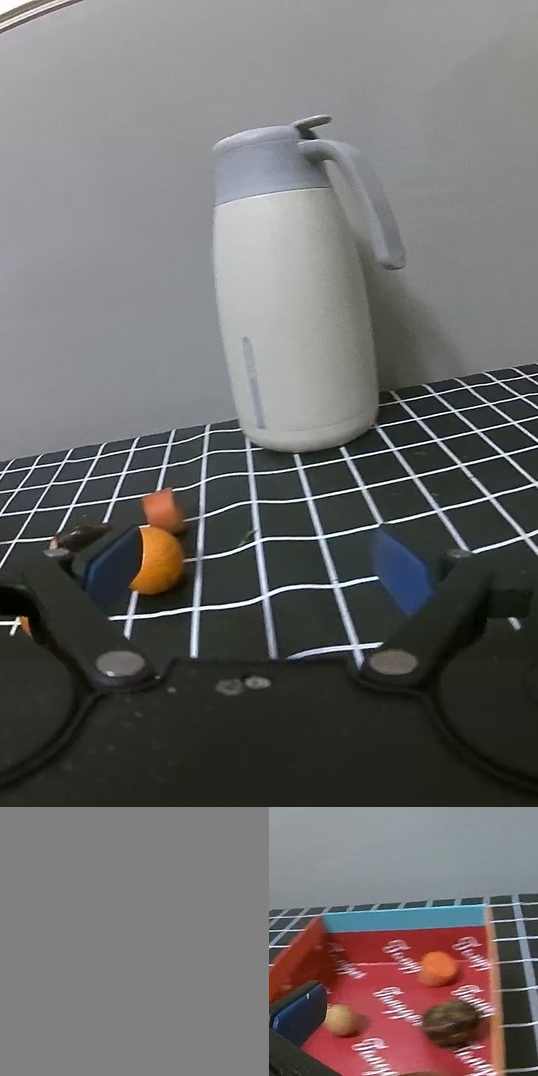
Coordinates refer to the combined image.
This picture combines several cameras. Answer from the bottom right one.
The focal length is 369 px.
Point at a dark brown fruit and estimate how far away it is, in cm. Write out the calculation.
Location: (451, 1023)
Opposite edges: (424, 1034), (482, 1015)
Size in the image = sqrt((482 - 424)^2 + (1034 - 1015)^2) = 61 px
True size ≈ 4.0 cm
Depth = focal length * true size / size in the image = 369 * 4.0 / 61 = 24.2 cm
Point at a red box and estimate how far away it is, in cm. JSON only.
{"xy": [370, 999], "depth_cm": 30.2}
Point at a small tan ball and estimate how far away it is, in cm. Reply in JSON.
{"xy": [339, 1018], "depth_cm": 24.9}
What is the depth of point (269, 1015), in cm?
9.0
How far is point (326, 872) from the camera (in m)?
0.570
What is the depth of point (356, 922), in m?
0.348
